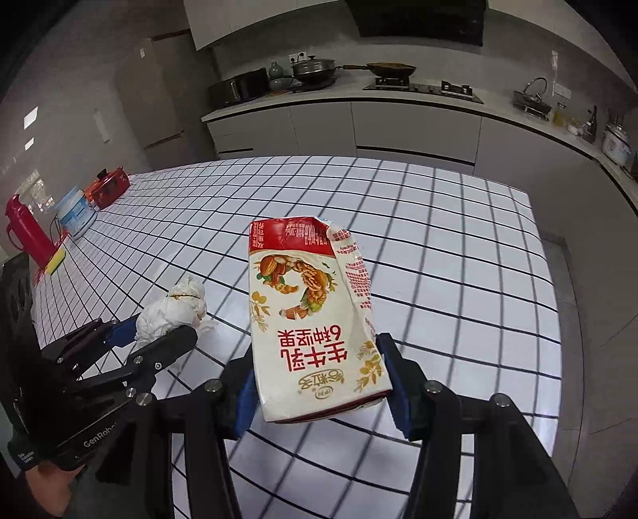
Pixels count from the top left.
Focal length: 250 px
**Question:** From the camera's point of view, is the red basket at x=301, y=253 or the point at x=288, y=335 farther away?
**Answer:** no red basket in this image

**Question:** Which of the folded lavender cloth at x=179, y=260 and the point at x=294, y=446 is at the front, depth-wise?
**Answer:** not in this picture

